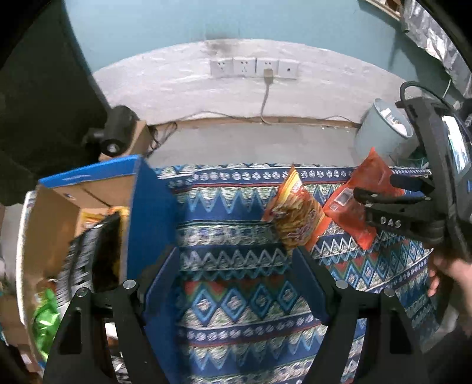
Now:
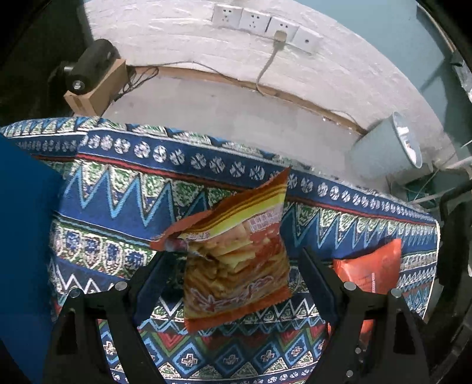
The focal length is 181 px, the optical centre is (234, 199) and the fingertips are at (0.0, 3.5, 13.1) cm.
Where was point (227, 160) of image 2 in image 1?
[280, 172]
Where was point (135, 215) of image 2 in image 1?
[242, 209]
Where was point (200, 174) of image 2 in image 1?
[269, 181]
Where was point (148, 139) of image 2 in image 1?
[237, 170]
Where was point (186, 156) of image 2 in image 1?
[260, 174]
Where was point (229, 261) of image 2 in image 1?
[295, 206]
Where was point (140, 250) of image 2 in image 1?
[249, 227]
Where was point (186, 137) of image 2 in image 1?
[256, 165]
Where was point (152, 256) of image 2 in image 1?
[256, 228]
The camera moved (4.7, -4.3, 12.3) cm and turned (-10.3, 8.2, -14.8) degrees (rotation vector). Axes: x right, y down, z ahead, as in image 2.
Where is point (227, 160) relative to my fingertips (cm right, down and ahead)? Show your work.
Match in image 1: (280, 172)
Lens distortion: too large to triangulate
Depth ≈ 12.6 cm
Right of the camera = (x − centre x) × depth / focal length = (227 − 234) × 12.6 / 181 = -0.5 cm
Down from the camera = (y − centre y) × depth / focal length = (160 − 199) × 12.6 / 181 = -2.7 cm
From the fingertips = (right, down, depth) − fingertips = (-0.5, -2.7, 12.6) − (0.0, 3.5, 13.1) = (-0.5, -6.2, -0.5) cm
Would closing now pinch that exact spot? no
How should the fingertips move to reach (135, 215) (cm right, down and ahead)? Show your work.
Match in image 1: (242, 209)
Lens distortion: too large to triangulate
Depth ≈ 11.2 cm
Right of the camera ≈ -6.9 cm
Down from the camera ≈ 1.1 cm
From the fingertips = (right, down, depth) − fingertips = (-6.9, 1.1, 11.2) − (0.0, 3.5, 13.1) = (-6.9, -2.4, -1.9) cm
Would closing now pinch that exact spot? no
